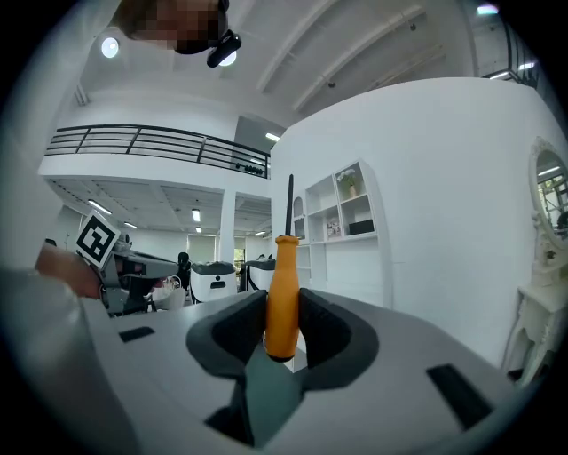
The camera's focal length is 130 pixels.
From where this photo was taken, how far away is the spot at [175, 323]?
1.9 in
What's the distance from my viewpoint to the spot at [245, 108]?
116.2 in
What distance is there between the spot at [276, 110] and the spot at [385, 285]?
198.0 in
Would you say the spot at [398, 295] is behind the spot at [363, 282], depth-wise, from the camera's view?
No
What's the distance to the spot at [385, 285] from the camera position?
30.0 in
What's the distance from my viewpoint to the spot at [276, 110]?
139.1 in
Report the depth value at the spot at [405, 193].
32.2 in
